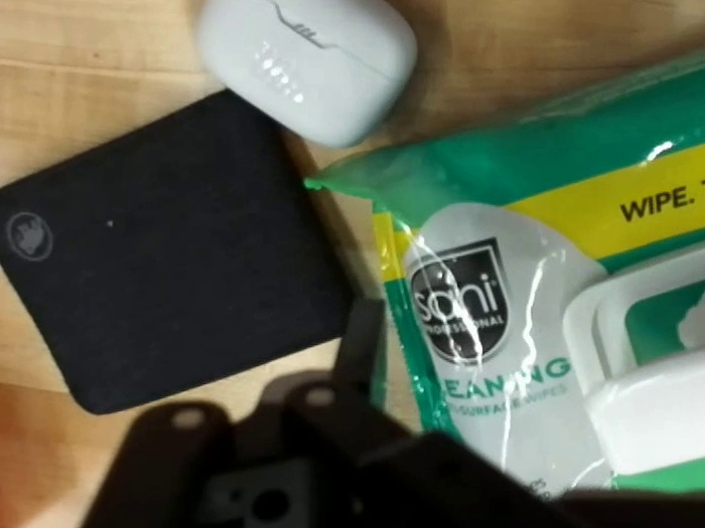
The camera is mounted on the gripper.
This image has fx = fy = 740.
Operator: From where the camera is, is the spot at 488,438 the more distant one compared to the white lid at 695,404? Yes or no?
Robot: Yes.
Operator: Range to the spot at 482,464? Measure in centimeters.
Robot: 9.2 centimeters or so.
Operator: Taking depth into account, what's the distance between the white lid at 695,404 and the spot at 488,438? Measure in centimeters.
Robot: About 6.1 centimeters.
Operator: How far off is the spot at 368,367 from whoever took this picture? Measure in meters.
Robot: 0.127 meters.
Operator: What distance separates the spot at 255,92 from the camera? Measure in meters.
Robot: Maybe 0.224 meters.
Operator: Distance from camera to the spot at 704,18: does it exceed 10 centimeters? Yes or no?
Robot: Yes.
